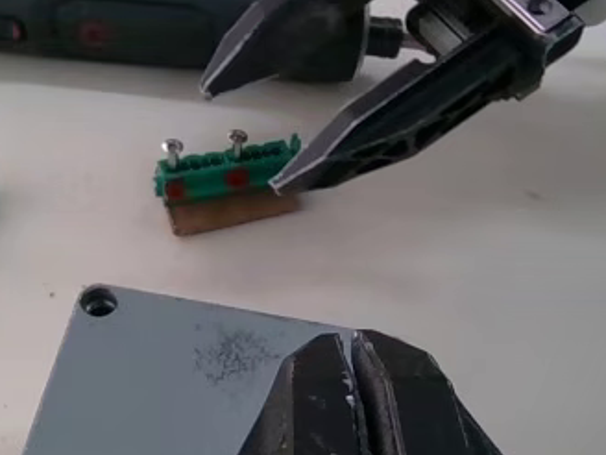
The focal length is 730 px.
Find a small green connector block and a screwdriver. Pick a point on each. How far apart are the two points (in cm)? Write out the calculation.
Small green connector block: at (215, 174), depth ≈ 23.0 cm
Screwdriver: at (76, 4), depth ≈ 24.9 cm
Offset across the image ≈ 7.9 cm
Depth offset = 24.9 − 23.0 = 1.9 cm
Distance = √(offset across the image² + depth offset²) = √(7.9² + 1.9²) = 8.1 cm
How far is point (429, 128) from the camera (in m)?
0.200
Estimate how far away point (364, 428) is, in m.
0.073
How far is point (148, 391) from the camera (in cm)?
14.3
